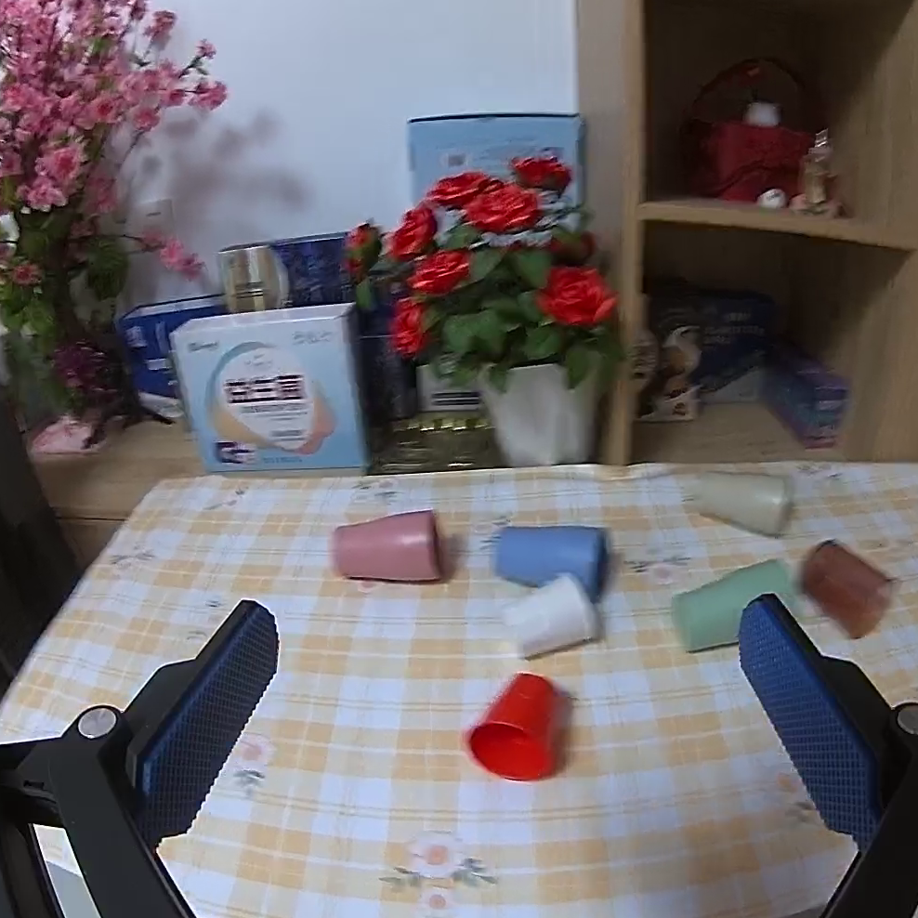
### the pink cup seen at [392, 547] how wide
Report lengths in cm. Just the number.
6.5

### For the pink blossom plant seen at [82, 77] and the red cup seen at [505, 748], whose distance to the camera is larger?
pink blossom plant

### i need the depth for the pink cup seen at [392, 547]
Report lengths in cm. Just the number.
54.3

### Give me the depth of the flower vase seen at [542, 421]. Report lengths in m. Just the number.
0.720

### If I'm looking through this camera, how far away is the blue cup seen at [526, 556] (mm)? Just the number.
537

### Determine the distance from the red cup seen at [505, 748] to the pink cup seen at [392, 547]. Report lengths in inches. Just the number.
9.1

